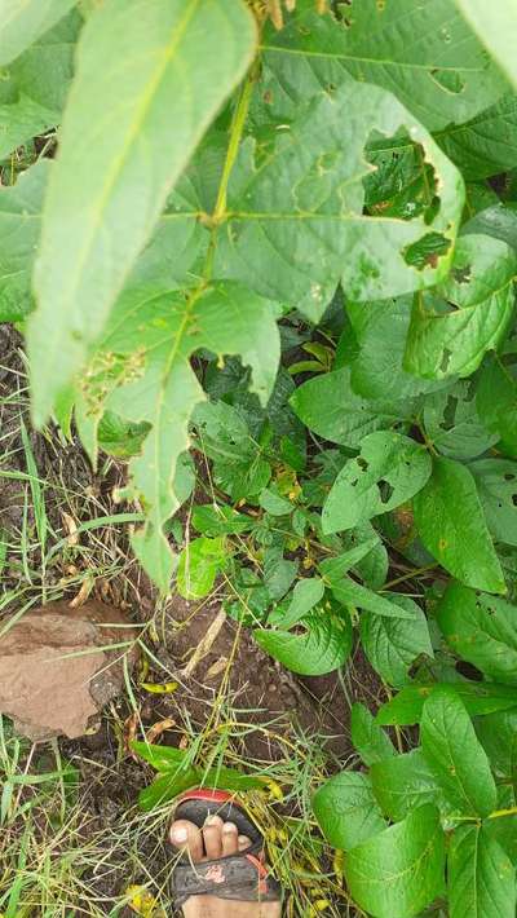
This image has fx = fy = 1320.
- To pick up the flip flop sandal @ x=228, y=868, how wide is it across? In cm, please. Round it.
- Around 9 centimeters
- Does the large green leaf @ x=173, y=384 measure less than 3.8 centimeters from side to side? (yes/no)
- No
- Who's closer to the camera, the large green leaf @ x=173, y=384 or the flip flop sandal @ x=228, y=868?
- The large green leaf
